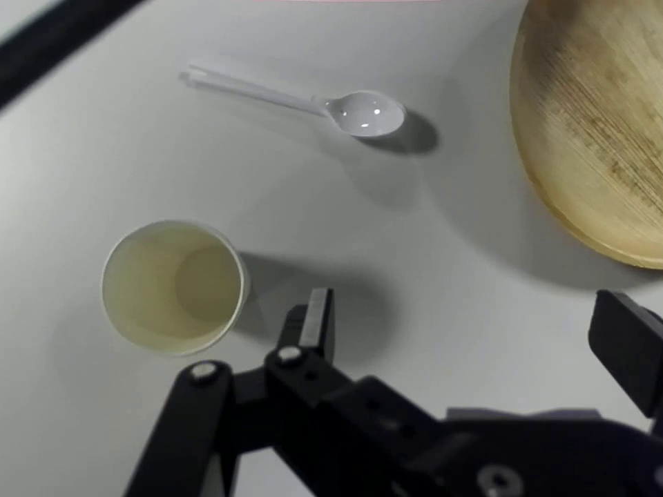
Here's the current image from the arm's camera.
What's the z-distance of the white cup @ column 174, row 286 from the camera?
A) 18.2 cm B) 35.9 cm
B
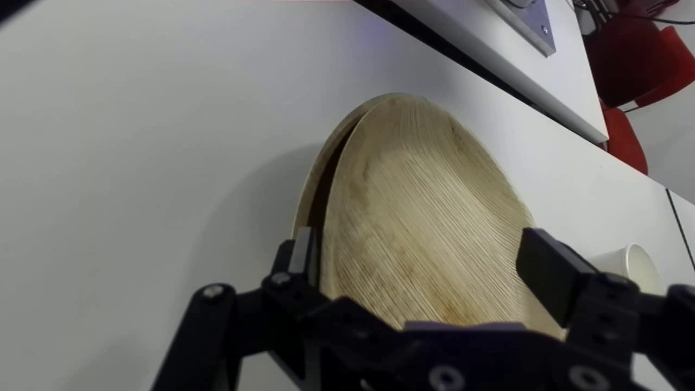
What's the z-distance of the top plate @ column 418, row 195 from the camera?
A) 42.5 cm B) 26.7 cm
B
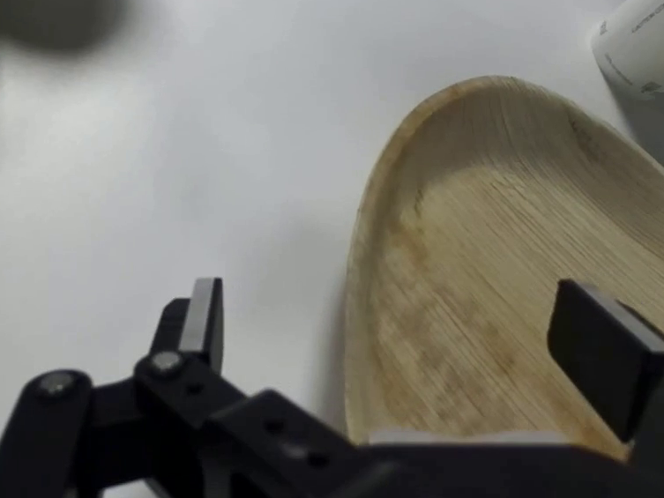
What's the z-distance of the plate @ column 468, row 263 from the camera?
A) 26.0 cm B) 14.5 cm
A
